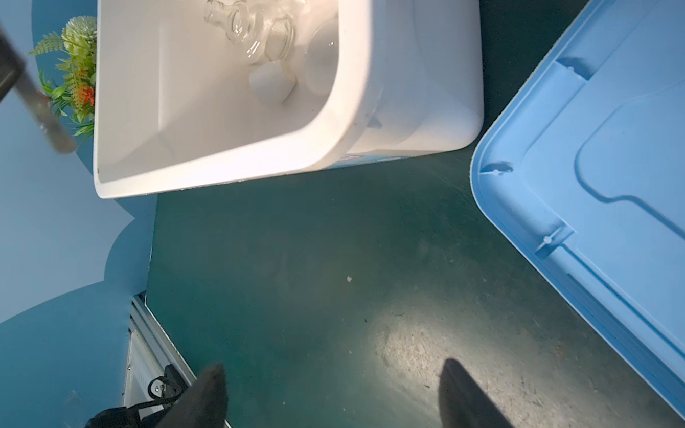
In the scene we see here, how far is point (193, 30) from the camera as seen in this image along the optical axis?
35.4 centimetres

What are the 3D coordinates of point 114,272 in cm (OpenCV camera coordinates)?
(-47.3, 11.1, 69.6)

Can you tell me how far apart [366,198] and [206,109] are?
0.208 meters

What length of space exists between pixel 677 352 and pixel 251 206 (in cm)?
39.1

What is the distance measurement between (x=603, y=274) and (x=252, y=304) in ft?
1.187

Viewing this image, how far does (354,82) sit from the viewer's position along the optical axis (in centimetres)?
10.6

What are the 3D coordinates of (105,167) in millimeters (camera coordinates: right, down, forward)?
(-227, -42, 313)

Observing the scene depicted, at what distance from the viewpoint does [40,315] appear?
2.054 ft

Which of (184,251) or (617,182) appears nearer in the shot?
(617,182)

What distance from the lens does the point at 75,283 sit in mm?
651

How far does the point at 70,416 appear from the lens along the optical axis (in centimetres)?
70.8

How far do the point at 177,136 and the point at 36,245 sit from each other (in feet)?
1.485

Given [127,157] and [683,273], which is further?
[127,157]

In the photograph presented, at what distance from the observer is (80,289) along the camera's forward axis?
66.0 centimetres

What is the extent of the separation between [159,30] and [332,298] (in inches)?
12.43

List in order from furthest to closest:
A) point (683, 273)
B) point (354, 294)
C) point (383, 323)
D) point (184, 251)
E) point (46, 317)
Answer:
point (46, 317)
point (184, 251)
point (354, 294)
point (383, 323)
point (683, 273)

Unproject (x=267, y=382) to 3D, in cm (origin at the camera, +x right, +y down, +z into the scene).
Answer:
(-9.2, 18.6, 42.5)

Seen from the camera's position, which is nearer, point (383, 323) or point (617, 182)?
point (617, 182)

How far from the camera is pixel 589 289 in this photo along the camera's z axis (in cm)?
20.8

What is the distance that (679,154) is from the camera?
181 millimetres

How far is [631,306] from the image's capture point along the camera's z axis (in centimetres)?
19.8

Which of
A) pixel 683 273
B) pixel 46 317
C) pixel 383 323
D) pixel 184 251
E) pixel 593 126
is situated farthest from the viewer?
pixel 46 317

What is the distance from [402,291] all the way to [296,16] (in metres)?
0.279
